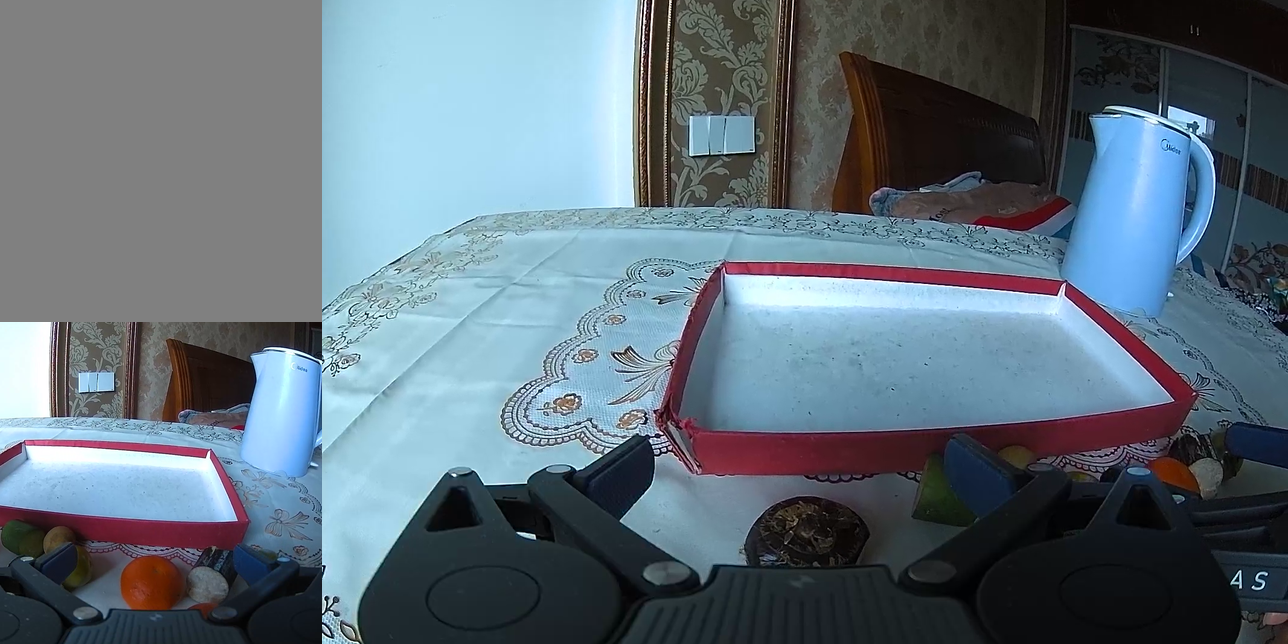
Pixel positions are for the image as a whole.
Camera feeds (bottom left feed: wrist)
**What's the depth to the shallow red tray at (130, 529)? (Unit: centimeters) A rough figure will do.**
Approximately 20 centimeters

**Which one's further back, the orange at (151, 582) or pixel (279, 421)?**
Pixel (279, 421)

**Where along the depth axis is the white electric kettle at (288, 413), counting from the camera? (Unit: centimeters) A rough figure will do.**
Approximately 36 centimeters

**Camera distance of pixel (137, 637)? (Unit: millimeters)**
Approximately 47 millimeters

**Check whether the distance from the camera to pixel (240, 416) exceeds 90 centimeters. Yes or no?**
Yes

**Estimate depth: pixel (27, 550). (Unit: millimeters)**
Approximately 169 millimeters

